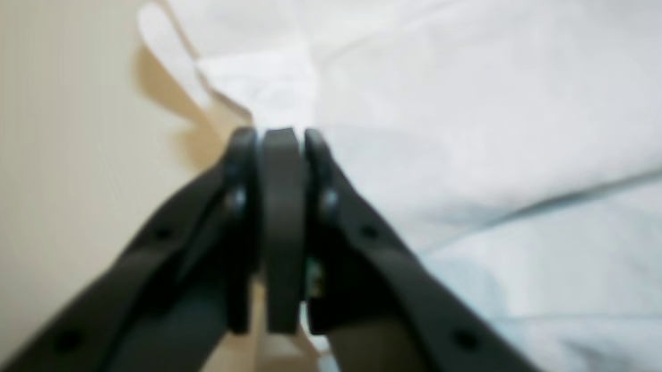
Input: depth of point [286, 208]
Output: 9.6 centimeters or so.
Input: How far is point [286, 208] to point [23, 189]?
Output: Approximately 16.0 centimeters.
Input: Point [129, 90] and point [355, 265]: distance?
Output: 11.9 centimeters
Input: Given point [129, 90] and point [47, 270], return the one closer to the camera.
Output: It's point [129, 90].
